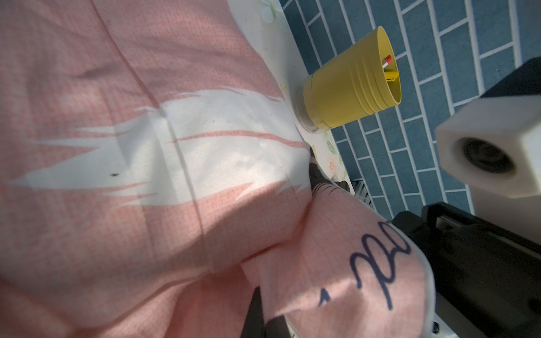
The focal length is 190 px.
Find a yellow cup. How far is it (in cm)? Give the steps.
Pixel: (345, 96)
Endpoints: (335, 57), (357, 119)
Size in pixels = sqrt((357 - 335)^2 + (119 - 57)^2) = 66 px
Real size ≈ 11.1 cm
Distance from the camera = focal length * real size / size in pixels = 190 * 11.1 / 66 = 32.0 cm
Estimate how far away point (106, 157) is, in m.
0.075
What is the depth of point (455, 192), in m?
0.449
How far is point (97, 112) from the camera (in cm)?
7.5
